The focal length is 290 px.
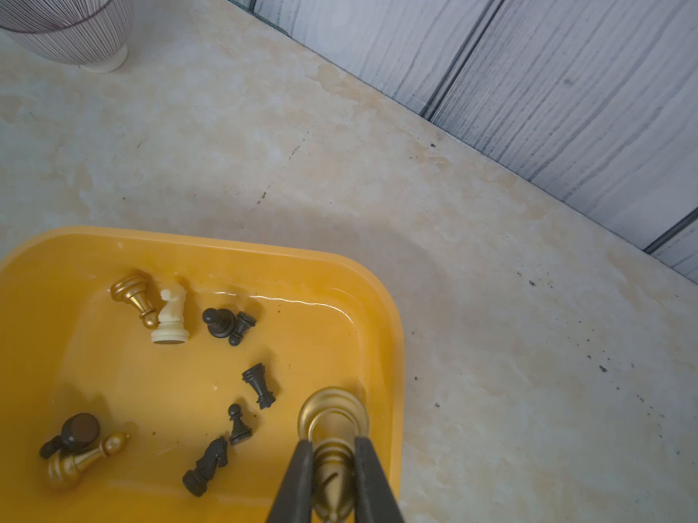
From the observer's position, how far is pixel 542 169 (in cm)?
29.1

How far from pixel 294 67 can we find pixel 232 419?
1.028 ft

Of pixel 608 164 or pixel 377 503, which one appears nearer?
pixel 377 503

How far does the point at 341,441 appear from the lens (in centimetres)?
8.5

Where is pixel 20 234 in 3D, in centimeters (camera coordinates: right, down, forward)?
(-27.6, -2.1, 23.4)

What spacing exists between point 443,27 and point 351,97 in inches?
3.71

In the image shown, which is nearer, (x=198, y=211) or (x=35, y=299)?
(x=35, y=299)

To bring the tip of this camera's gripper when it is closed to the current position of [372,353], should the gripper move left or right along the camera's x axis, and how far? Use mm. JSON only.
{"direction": "right", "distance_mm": 21}

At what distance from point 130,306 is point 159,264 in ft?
0.150

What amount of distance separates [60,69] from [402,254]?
1.241 ft

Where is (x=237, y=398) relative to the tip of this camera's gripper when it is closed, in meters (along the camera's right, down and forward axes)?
(-0.078, 0.039, 0.115)

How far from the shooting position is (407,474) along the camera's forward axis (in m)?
0.205

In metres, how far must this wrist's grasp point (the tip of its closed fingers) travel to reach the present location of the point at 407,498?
0.153

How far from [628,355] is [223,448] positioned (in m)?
0.321

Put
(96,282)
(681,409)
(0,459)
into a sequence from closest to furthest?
(0,459)
(96,282)
(681,409)

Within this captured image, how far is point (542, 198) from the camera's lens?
0.287 meters

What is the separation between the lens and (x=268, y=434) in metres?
0.203

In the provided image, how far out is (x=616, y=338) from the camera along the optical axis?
0.818 feet

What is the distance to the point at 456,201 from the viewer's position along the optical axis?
278 millimetres

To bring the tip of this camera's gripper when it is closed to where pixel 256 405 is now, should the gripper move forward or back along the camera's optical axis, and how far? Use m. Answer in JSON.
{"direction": "forward", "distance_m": 0.114}

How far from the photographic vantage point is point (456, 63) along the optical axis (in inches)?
10.86

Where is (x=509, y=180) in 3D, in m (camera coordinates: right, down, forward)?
(0.153, -0.072, 0.291)

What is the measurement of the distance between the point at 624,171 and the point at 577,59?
96 millimetres

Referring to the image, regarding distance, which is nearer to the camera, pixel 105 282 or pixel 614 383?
pixel 105 282

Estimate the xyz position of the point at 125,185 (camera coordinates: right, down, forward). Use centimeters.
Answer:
(-20.0, -6.2, 25.4)

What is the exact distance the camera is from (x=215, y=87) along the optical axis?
0.967 ft

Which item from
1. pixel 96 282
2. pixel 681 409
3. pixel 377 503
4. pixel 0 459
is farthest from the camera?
pixel 681 409
